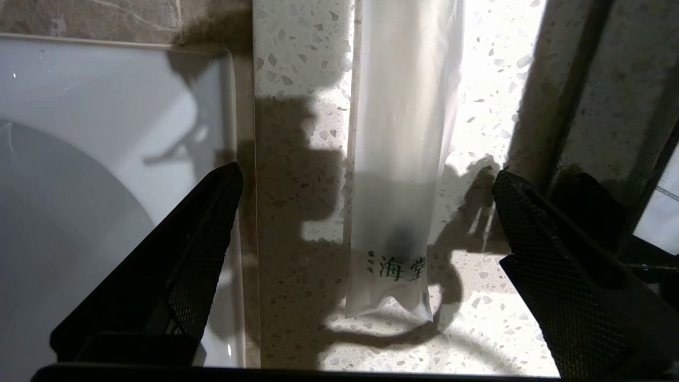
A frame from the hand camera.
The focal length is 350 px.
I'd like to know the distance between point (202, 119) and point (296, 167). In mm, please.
It's about 265 millimeters.
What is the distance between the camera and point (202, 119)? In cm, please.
It's roughly 35.4 centimeters from the lens.
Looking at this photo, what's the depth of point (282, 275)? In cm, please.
The depth is 14.9 centimeters.
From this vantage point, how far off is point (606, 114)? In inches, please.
I'd say 4.3 inches.
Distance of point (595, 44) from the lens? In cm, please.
It's roughly 10.9 centimeters from the lens.
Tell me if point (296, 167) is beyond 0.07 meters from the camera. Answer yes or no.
yes
